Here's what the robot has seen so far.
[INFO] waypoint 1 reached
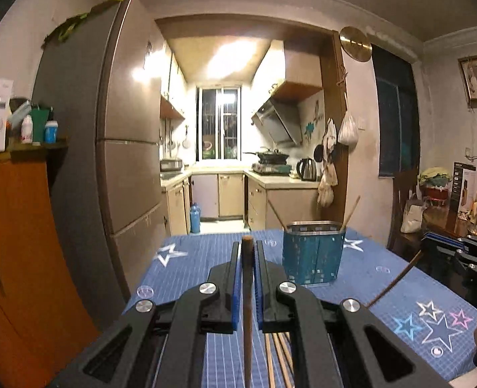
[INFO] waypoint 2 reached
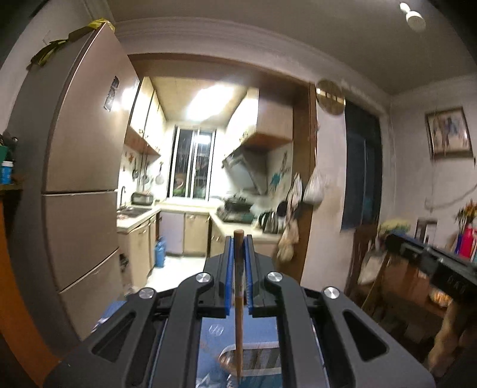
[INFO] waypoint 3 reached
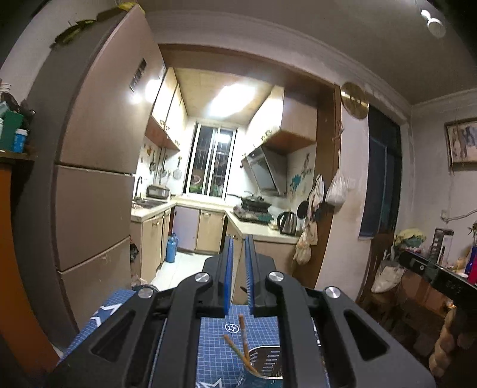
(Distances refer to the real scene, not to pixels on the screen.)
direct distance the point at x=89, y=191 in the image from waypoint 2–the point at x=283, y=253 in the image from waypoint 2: 1.36 metres.
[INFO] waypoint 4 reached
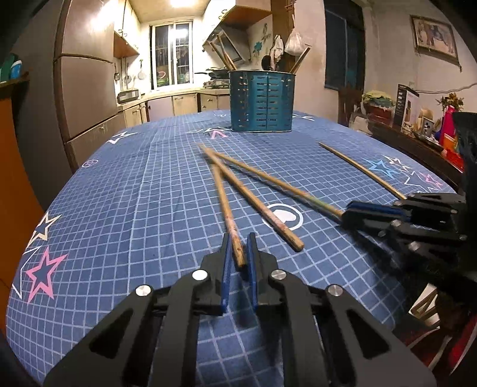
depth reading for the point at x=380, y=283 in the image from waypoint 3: 1.18 metres.
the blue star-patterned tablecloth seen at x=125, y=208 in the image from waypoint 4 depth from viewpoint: 0.17 metres.
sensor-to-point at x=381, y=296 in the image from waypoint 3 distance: 1.11 metres.
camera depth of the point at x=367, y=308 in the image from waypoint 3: 1.24 metres.
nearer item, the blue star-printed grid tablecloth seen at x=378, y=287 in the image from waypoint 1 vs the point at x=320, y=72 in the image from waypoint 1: The blue star-printed grid tablecloth seen at x=378, y=287 in the image from waypoint 1.
